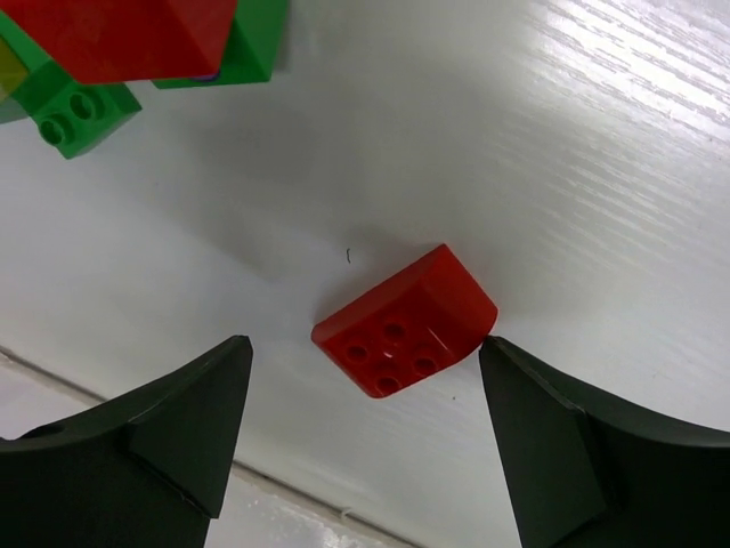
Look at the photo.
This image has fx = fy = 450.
Prompt: Which is closer to where the photo was taken from, the point at (123, 220) or the point at (619, 62)?
Response: the point at (619, 62)

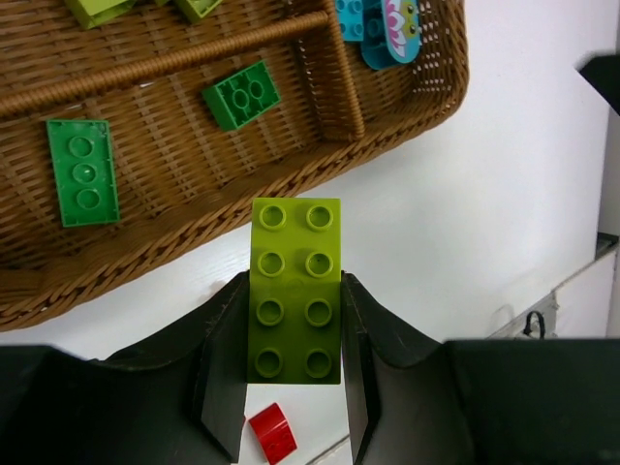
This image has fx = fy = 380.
Prompt: Which is closer to where the photo was taken from, the point at (129, 99) or the point at (543, 37)?
Response: the point at (129, 99)

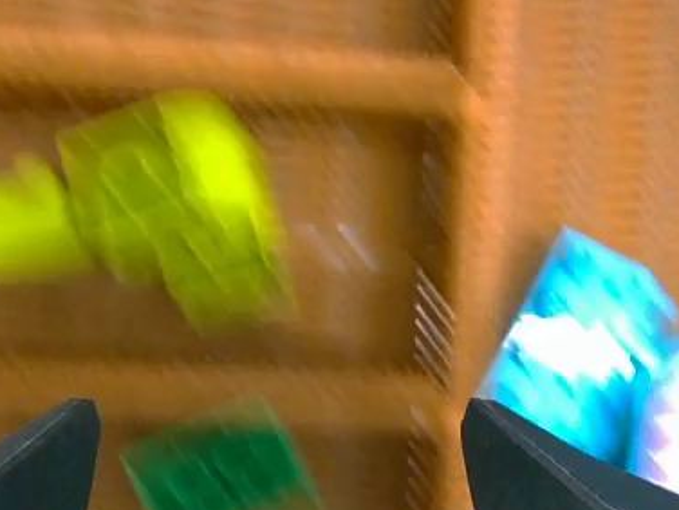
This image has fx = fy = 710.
Prompt: Which is closer to where the photo was taken from, the point at (143, 122) or the point at (83, 275)?
Response: the point at (143, 122)

